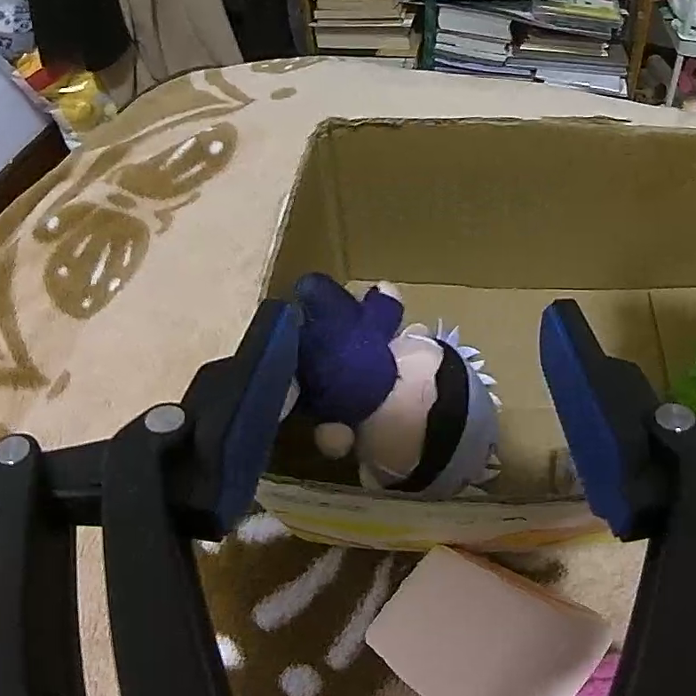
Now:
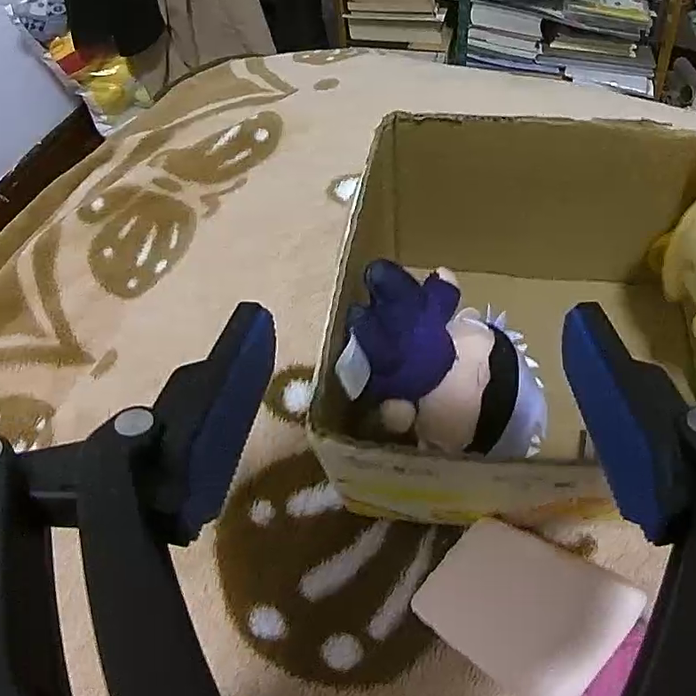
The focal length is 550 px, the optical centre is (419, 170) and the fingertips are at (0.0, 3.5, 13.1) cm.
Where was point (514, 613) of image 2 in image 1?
[468, 650]
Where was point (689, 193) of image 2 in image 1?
[652, 192]
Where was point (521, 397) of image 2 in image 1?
[472, 417]
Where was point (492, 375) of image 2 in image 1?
[439, 394]
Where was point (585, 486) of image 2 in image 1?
[535, 519]
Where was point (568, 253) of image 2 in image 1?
[528, 259]
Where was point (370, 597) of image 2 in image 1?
[327, 626]
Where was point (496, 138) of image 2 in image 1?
[438, 141]
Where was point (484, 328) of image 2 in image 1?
[432, 344]
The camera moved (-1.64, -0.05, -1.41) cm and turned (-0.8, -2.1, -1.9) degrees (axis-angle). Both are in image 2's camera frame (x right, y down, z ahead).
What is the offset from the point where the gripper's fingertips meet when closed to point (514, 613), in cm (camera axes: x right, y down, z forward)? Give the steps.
Same point in image 1: (468, 650)
Lens distortion: too large to triangulate
Depth by eye: about 13.4 cm
Right of the camera: about 3.1 cm
Down from the camera: about 14.5 cm
Offset = (right, down, depth) - fingertips = (3.1, 14.5, 13.4) - (0.0, 3.5, 13.1) = (3.1, 11.0, 0.3) cm
Between the fingers? no
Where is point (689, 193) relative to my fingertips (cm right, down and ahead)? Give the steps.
Same point in image 1: (652, 192)
Lens distortion: too large to triangulate
Depth by eye: about 24.7 cm
Right of the camera: about 13.3 cm
Down from the camera: about 1.1 cm
Offset = (right, down, depth) - fingertips = (13.3, 1.1, 24.7) - (0.0, 3.5, 13.1) = (13.3, -2.4, 11.6) cm
Between the fingers? no
